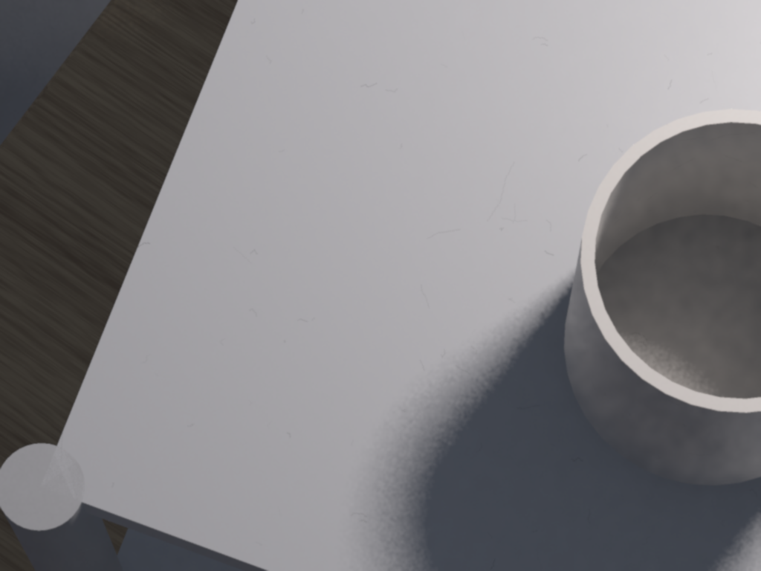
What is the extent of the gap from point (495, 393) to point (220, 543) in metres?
0.074

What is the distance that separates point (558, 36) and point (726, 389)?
0.098 metres

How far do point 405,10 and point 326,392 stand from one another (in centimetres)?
9.8

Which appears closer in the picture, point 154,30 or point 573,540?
point 573,540

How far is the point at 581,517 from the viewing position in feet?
2.646

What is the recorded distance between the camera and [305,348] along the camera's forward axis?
0.817 m

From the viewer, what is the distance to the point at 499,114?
83.3 cm

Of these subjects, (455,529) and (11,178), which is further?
(11,178)

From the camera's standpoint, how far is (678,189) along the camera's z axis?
31.40 inches

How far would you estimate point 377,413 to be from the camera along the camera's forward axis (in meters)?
0.813

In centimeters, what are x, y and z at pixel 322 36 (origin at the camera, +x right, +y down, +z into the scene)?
(-1.4, -6.1, 83.8)

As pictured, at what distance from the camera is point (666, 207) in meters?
0.809

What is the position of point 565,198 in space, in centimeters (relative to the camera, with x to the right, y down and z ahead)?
(4.5, -2.1, 82.7)

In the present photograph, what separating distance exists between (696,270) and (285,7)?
0.120 metres

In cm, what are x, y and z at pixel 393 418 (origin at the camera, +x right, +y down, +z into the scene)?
(0.3, 3.2, 81.3)

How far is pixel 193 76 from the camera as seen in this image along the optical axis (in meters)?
1.358

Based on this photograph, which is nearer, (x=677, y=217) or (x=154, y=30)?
(x=677, y=217)

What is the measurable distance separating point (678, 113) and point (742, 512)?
0.326ft

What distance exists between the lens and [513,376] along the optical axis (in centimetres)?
81.5

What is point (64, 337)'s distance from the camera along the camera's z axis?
1330mm

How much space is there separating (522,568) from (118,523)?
3.82 inches
